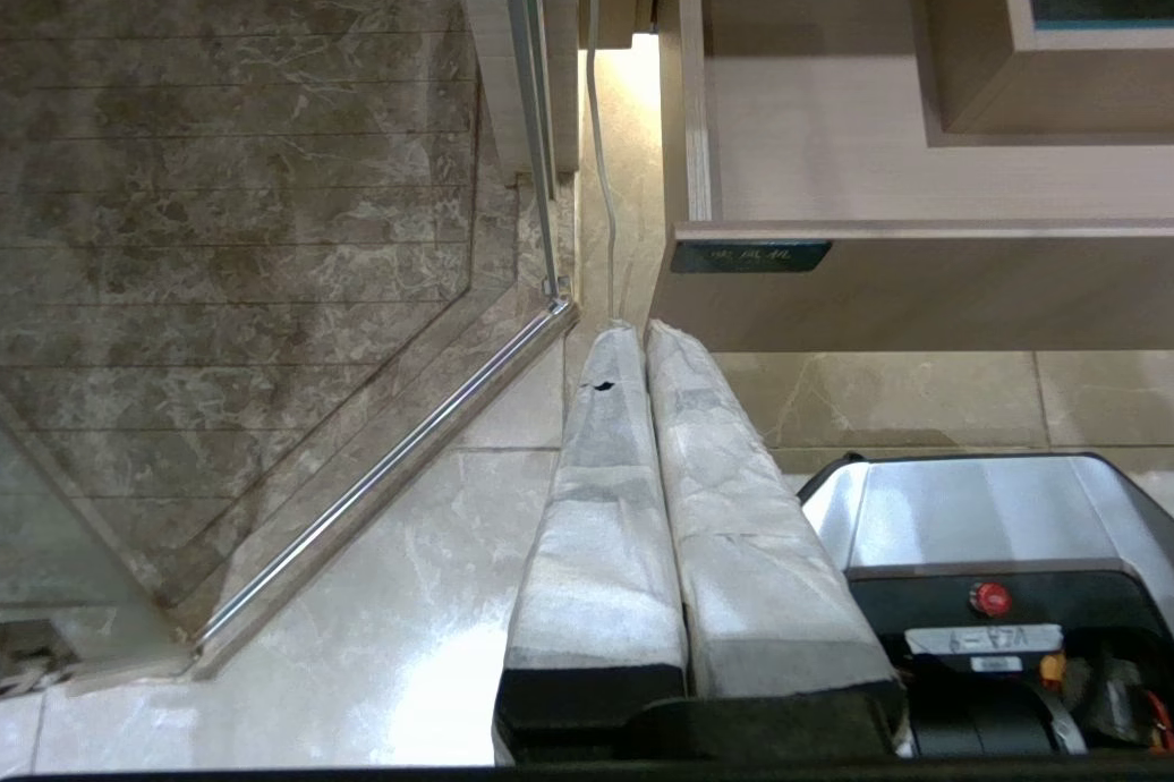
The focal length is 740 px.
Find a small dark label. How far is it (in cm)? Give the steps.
Location: (750, 256)
Opposite edges: (672, 256), (825, 256)
Size in the image = 825 − 672 = 153 px
True size ≈ 9.7 cm
Depth = focal length × true size ÷ size in the image = 740 × 9.7 ÷ 153 = 46.9 cm
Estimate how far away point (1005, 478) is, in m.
0.60
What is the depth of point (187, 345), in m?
0.83
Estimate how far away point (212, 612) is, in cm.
75.2
